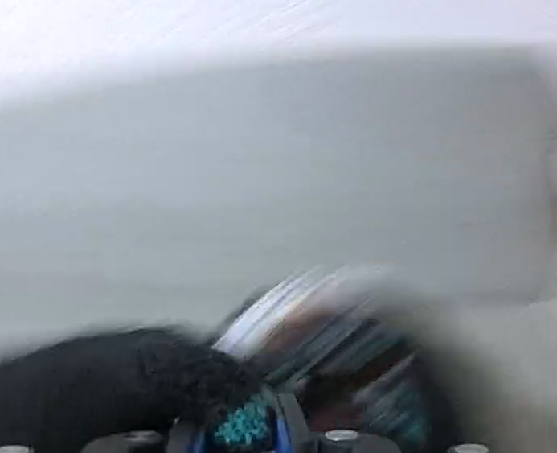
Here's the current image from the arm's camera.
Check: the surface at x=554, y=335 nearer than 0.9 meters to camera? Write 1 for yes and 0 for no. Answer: 1
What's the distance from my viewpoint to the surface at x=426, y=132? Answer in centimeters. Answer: approx. 60.4 centimeters
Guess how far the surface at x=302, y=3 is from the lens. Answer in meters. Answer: approx. 0.722 meters
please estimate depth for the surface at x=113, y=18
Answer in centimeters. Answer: approx. 79.0 centimeters
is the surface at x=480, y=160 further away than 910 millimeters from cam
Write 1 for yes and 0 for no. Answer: 0
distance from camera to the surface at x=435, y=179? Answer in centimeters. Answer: approx. 60.1 centimeters
